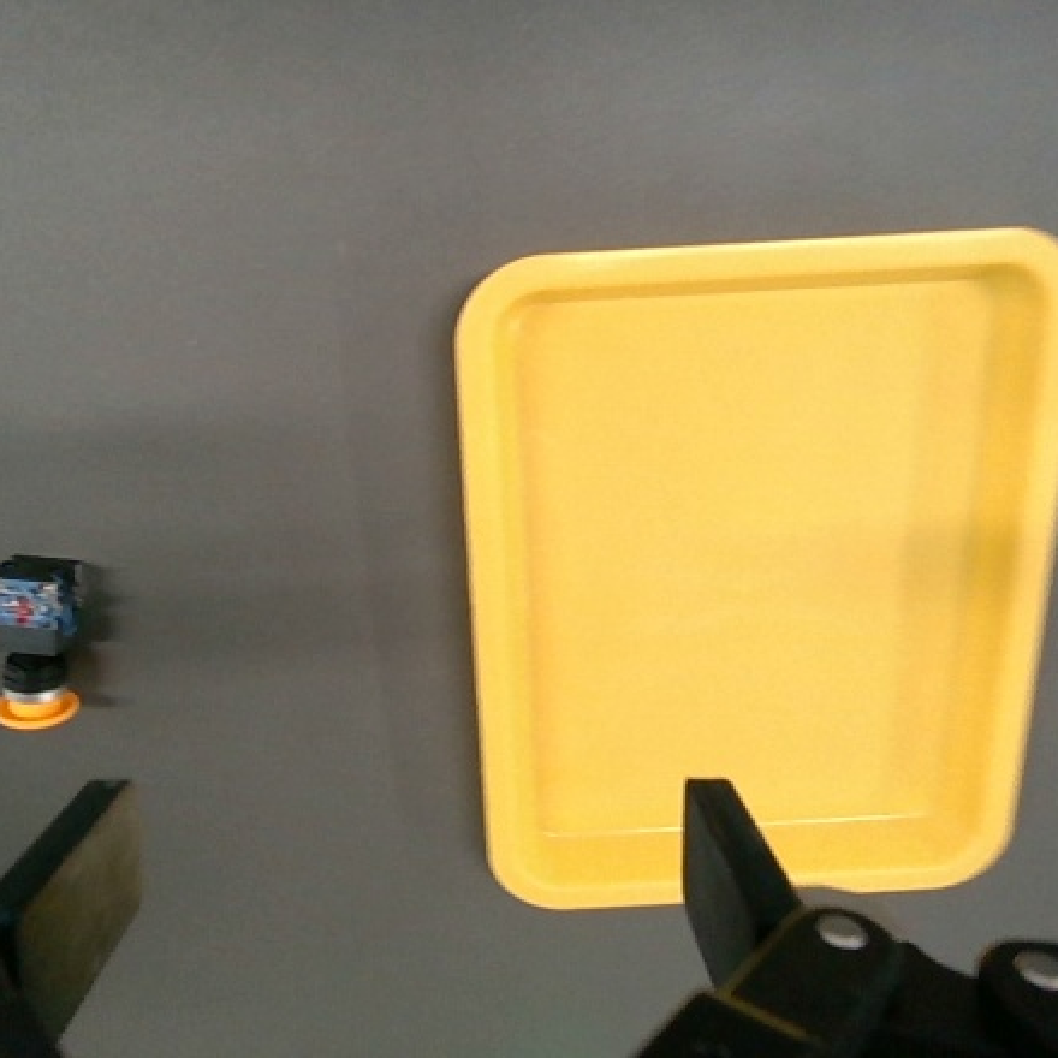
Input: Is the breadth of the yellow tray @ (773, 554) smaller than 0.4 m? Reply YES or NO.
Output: YES.
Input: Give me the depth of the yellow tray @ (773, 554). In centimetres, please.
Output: Roughly 45.2 cm.
